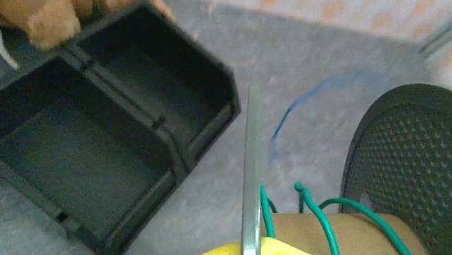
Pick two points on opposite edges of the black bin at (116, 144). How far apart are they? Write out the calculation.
Physical size ≈ 25.6 cm
Edges: (15, 42), (184, 179)
Size in pixels = √((184 − 15)² + (179 − 42)²) = 218 px
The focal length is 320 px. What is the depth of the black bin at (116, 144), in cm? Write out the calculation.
Depth = focal length × physical size / size in pixels = 320 × 25.6 / 218 = 37.6 cm
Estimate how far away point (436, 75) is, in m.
0.826
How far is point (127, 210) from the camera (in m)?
0.346
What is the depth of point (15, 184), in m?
0.248
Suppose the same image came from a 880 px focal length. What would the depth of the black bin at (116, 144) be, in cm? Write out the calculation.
Depth = focal length × physical size / size in pixels = 880 × 25.6 / 218 = 103.3 cm
